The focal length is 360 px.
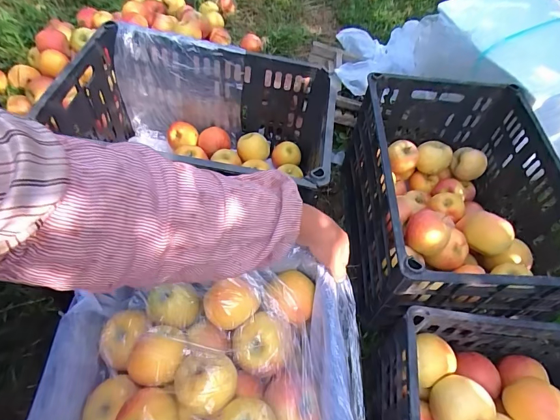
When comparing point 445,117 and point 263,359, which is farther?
point 445,117

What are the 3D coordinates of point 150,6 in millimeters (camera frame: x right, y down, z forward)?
(-416, -657, 1209)

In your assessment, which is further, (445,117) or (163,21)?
(163,21)

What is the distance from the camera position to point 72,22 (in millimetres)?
1144

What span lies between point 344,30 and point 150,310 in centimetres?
109.8

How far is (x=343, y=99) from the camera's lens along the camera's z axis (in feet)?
3.332

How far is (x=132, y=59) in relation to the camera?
2.620 feet

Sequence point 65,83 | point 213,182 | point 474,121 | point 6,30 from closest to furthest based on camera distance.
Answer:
point 213,182 < point 65,83 < point 474,121 < point 6,30

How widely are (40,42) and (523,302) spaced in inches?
52.19

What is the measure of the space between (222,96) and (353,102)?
14.48 inches

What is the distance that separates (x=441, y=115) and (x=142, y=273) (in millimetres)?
807

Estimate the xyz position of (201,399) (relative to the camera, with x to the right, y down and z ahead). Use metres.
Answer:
(-0.091, 0.222, 0.422)

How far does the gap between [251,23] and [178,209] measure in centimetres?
131.4

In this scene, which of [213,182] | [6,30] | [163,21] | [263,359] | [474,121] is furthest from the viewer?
[163,21]

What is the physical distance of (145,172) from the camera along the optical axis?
0.929ft

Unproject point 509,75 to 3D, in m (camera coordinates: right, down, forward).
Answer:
(0.511, -0.299, 0.793)

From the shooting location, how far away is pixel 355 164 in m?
0.930

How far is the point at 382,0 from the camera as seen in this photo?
56.45 inches

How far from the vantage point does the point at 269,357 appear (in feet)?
1.590

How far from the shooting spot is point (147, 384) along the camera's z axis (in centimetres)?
45.0

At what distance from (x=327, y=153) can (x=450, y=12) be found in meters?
0.559

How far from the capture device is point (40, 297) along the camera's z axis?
730mm

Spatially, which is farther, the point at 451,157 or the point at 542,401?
the point at 451,157
